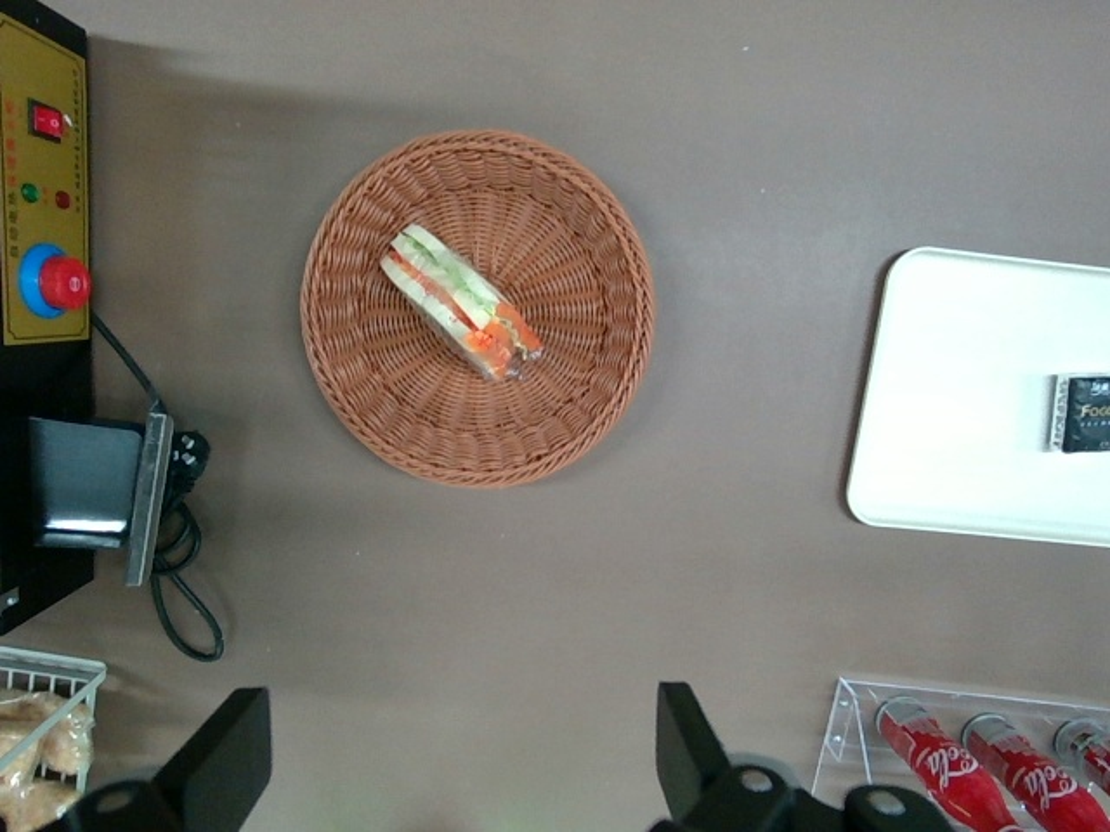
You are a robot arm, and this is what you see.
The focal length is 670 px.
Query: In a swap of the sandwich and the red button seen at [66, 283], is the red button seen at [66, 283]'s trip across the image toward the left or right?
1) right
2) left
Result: 1)
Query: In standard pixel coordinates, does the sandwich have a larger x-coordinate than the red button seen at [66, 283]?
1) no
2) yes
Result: 2)
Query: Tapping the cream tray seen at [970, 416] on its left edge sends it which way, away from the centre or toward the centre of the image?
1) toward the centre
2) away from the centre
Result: 2)
